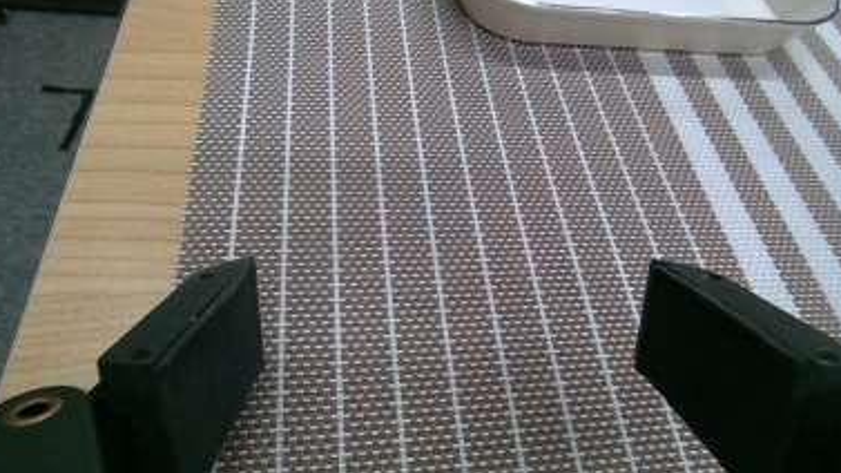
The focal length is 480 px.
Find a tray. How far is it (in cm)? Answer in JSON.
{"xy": [699, 21], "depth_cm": 17.2}
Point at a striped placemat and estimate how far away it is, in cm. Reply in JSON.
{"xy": [451, 175], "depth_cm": 14.2}
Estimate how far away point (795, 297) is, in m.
0.135
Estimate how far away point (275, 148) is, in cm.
14.0
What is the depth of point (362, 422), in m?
0.106
